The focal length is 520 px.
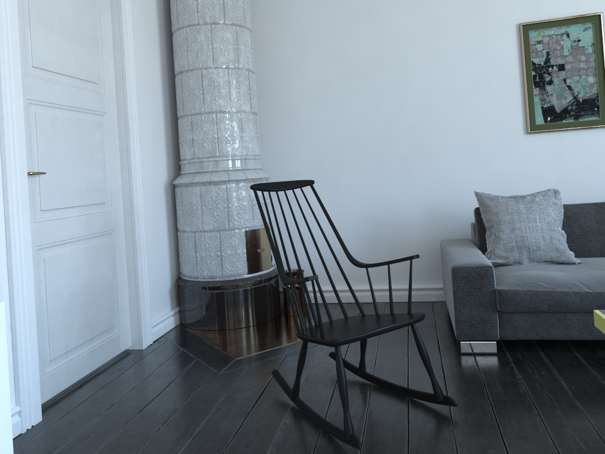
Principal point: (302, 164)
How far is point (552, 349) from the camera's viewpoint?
2.81 m

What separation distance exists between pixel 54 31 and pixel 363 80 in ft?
7.28

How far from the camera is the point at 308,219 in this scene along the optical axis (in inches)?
164

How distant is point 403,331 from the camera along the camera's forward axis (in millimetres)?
3276

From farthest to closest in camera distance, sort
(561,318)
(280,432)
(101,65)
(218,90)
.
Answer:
(218,90) → (101,65) → (561,318) → (280,432)

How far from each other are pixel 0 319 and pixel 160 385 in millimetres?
1370

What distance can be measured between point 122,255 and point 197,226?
0.56 m

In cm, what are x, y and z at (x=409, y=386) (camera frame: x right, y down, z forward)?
(51, 105, 246)

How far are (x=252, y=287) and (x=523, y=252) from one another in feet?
5.86

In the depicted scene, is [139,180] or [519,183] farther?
[519,183]

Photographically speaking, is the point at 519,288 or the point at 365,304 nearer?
the point at 519,288

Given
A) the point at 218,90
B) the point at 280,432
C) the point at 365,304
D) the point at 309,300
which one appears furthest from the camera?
the point at 365,304

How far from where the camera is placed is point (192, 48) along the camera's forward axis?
3686 mm

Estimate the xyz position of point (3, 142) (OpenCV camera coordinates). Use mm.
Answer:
(-1305, -97, 2269)

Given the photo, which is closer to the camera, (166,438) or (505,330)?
(166,438)

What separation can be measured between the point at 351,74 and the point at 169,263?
1984 millimetres

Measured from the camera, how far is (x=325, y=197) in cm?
413

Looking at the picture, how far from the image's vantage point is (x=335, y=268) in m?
4.11

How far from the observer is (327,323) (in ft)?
8.06

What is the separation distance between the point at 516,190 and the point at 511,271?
0.99m

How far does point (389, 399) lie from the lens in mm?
2334

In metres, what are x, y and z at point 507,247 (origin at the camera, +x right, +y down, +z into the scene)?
(1.25, 0.50, 3.18)

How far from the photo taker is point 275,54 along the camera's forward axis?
4210 mm
